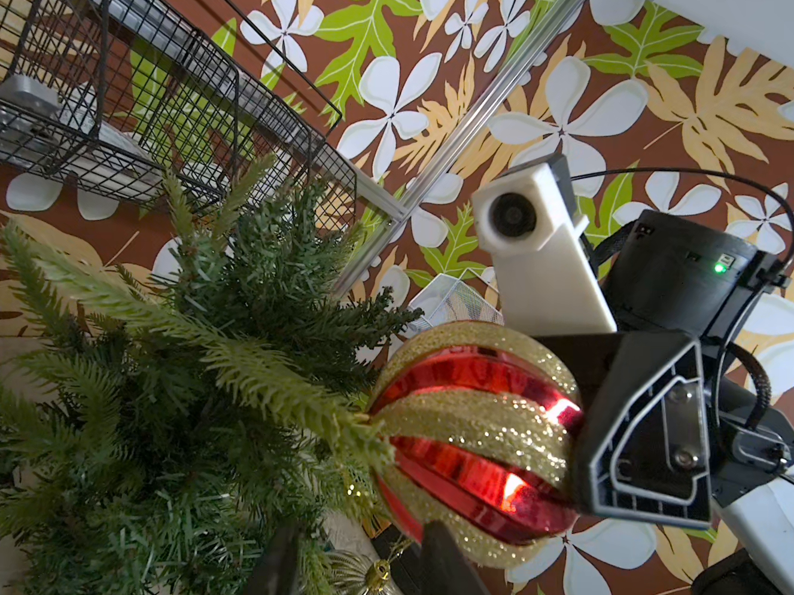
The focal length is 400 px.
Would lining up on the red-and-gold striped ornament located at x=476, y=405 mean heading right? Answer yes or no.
yes
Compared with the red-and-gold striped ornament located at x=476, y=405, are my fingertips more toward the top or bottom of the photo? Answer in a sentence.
The fingertips are nearer the bottom of the photo than the red-and-gold striped ornament located at x=476, y=405.
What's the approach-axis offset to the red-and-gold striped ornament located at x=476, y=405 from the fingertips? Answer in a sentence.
I'd say 1in.
